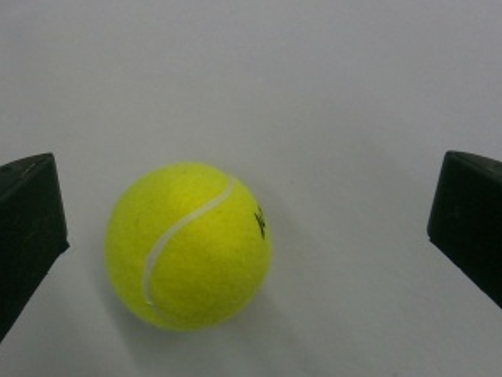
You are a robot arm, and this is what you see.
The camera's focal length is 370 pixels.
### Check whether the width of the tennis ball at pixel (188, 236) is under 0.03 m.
nope

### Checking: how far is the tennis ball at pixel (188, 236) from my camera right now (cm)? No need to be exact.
That's 12 cm.

